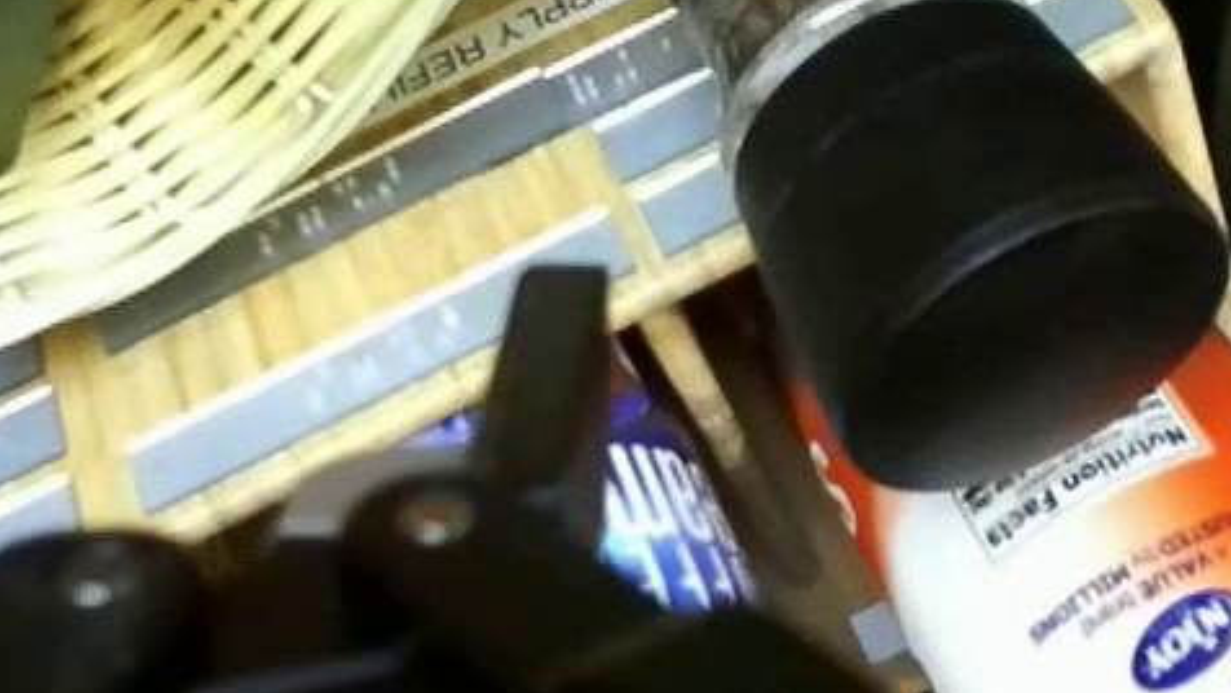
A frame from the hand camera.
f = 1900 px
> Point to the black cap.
(971, 228)
